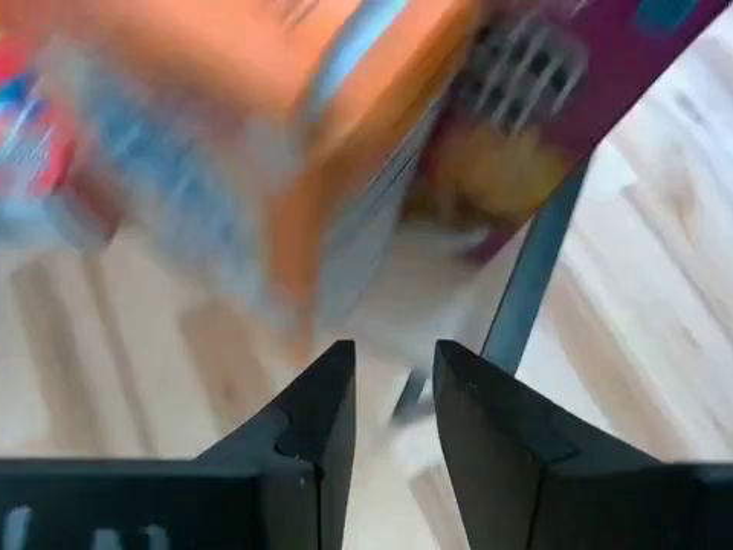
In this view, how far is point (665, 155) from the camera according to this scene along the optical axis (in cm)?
39.9

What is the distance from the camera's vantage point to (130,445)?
0.933 ft

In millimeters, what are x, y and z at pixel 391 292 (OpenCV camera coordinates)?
(9, 6, 181)

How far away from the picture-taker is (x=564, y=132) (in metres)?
0.111

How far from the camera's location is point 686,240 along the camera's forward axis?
0.370 m

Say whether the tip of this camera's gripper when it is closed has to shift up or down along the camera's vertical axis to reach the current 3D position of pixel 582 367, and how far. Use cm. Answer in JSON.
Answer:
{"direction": "down", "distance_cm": 4.1}

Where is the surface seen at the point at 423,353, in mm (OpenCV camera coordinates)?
(20, 27, 174)

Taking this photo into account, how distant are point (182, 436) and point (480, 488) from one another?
25.5 cm

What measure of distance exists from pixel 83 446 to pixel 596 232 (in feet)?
1.206

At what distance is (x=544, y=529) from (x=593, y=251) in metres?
0.336

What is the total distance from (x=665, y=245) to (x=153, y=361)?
0.364 metres

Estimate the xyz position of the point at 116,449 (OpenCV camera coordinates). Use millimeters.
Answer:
(-146, 102, 282)

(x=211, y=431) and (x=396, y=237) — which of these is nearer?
(x=396, y=237)

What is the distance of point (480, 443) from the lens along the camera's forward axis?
7.7cm

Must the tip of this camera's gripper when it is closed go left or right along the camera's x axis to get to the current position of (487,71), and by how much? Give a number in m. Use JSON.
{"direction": "right", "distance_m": 0.019}

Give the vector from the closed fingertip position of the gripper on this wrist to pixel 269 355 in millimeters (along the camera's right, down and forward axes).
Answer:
(-69, 31, 203)

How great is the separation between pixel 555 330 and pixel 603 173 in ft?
0.455

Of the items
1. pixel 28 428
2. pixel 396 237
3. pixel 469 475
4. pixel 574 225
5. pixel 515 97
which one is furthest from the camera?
pixel 574 225

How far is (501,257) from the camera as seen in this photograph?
188 millimetres

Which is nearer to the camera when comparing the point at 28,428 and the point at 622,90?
the point at 622,90

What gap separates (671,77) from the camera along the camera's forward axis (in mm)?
430

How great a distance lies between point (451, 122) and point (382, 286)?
73 mm

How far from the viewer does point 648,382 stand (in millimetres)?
327

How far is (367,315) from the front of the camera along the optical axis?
17.7cm

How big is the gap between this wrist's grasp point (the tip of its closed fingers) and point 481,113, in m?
0.061

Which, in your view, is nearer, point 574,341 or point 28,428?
point 28,428

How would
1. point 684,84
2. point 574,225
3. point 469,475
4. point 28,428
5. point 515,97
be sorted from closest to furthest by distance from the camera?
point 469,475
point 515,97
point 28,428
point 574,225
point 684,84
